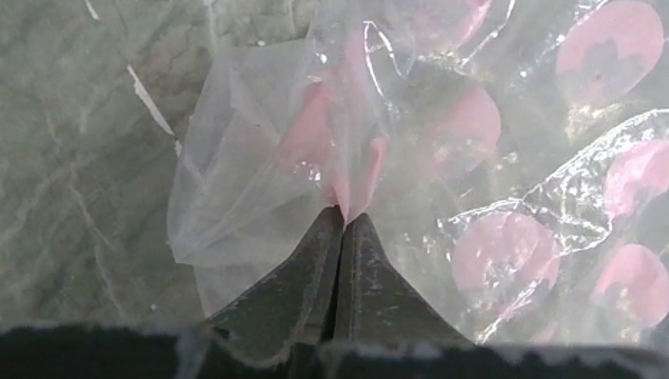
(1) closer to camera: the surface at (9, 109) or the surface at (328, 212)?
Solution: The surface at (328, 212).
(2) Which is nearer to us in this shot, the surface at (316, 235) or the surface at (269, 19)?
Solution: The surface at (316, 235).
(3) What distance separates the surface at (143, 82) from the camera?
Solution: 19.6cm.
